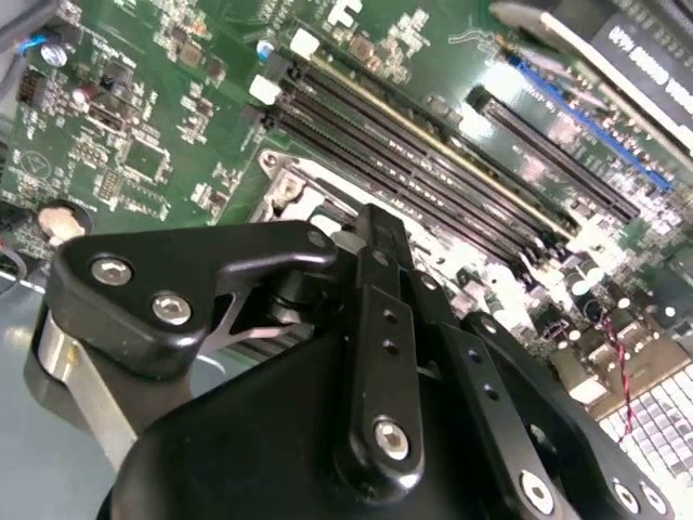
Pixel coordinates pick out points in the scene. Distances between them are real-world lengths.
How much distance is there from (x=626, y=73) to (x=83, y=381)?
0.423 ft

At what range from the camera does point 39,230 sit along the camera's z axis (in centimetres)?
20.1

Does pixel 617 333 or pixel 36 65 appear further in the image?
pixel 617 333

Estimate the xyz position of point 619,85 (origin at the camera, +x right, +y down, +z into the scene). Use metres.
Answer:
(0.065, -0.041, 0.100)

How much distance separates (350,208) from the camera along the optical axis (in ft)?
0.63

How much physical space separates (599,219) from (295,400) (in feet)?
0.60

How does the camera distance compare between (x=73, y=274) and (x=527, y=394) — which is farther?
(x=527, y=394)

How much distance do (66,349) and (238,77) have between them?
126 mm

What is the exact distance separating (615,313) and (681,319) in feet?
0.09

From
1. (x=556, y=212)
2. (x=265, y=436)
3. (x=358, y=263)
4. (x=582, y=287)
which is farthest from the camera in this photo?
(x=582, y=287)

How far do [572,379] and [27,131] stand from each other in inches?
11.18

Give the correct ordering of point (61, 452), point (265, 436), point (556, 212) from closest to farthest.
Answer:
point (265, 436)
point (556, 212)
point (61, 452)

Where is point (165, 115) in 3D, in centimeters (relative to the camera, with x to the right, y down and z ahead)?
(-7.3, -5.8, 17.3)

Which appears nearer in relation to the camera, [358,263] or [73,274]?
[73,274]

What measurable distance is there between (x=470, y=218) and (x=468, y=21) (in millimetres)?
80

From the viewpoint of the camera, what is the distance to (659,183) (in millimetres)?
176

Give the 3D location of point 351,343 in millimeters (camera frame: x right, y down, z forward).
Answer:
(1, 17, 83)

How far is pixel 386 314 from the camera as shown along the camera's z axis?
92mm

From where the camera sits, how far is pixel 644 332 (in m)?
0.22

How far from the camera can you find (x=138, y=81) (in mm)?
166

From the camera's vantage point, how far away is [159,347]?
6.7 centimetres

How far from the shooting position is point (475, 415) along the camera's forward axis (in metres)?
0.07

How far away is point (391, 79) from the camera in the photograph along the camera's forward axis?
0.17 metres
